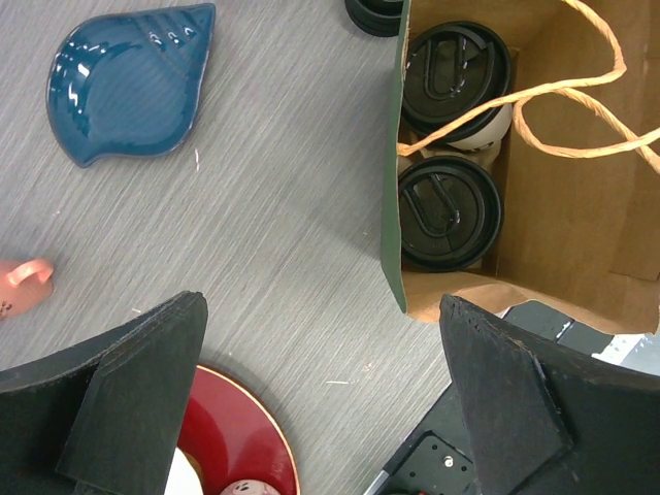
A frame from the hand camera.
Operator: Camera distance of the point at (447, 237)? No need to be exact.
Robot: 30 centimetres
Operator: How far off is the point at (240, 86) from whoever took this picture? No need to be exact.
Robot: 44 centimetres
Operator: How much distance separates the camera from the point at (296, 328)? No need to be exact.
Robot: 45 centimetres
